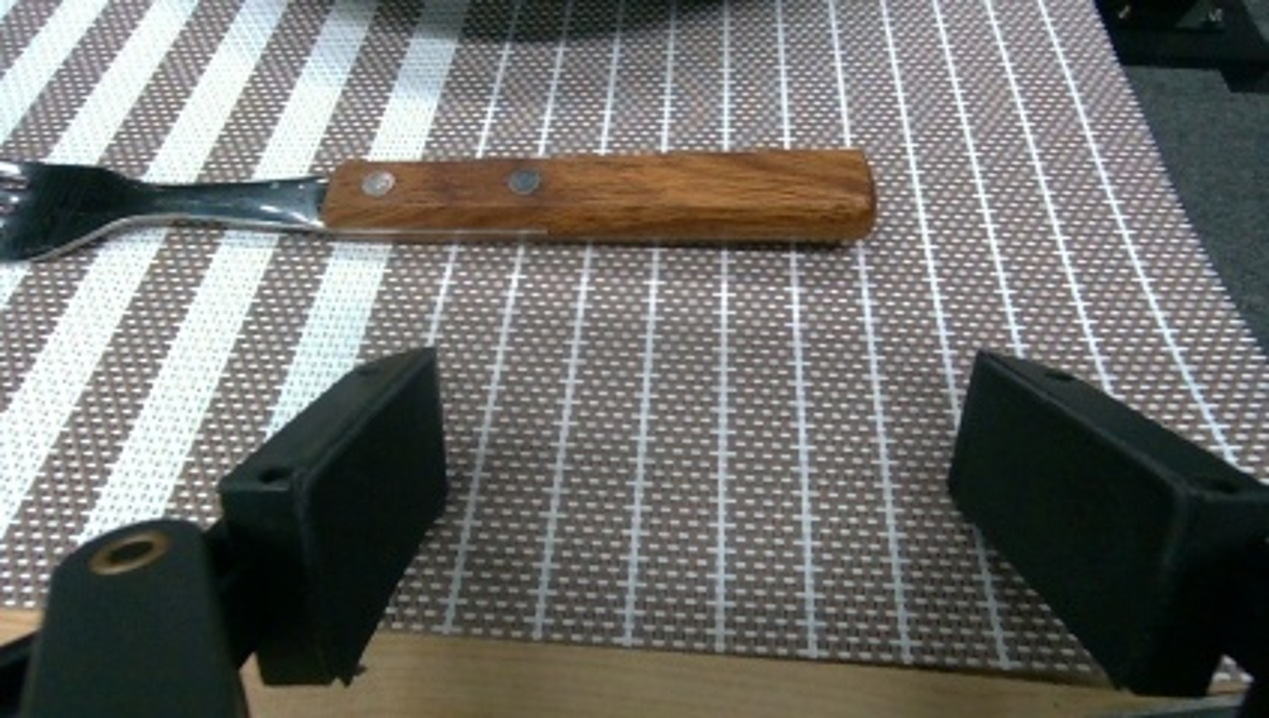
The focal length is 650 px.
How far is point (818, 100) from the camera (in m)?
0.14
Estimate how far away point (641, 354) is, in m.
0.11
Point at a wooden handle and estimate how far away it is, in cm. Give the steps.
Pixel: (600, 195)
Opposite edges: (327, 195), (872, 195)
Span in the image = 872 - 327 = 545 px
Actual span ≈ 9.7 cm
Distance from the camera = focal length · actual span / span in the image = 650 · 9.7 / 545 = 11.6 cm
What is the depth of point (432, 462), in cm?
8.5
